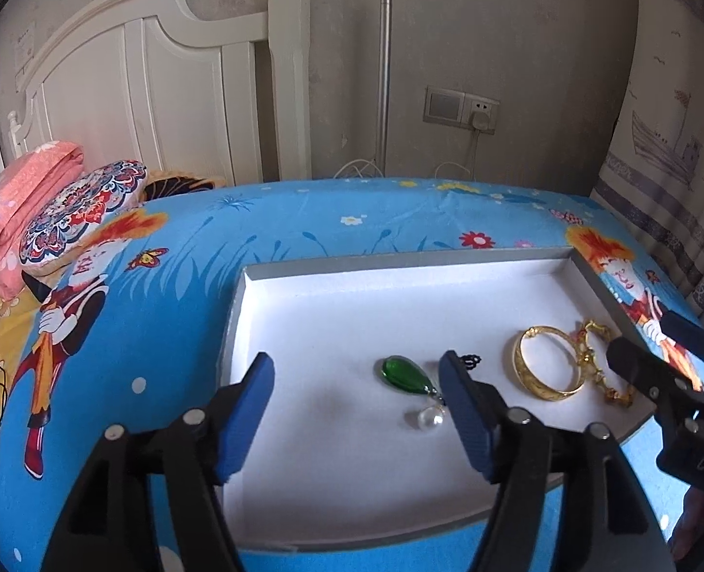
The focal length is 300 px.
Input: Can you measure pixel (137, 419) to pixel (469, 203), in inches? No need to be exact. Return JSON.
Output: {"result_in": 15}
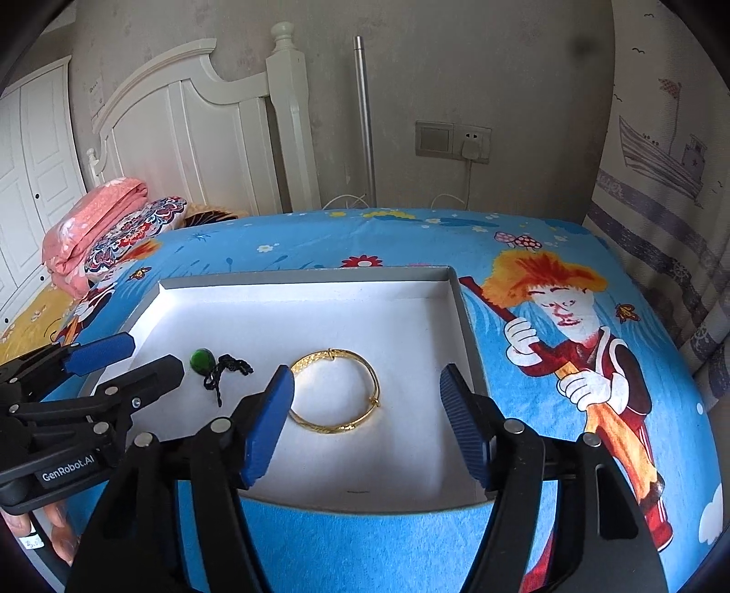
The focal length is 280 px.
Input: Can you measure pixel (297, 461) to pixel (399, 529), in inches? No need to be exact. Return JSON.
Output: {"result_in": 3}
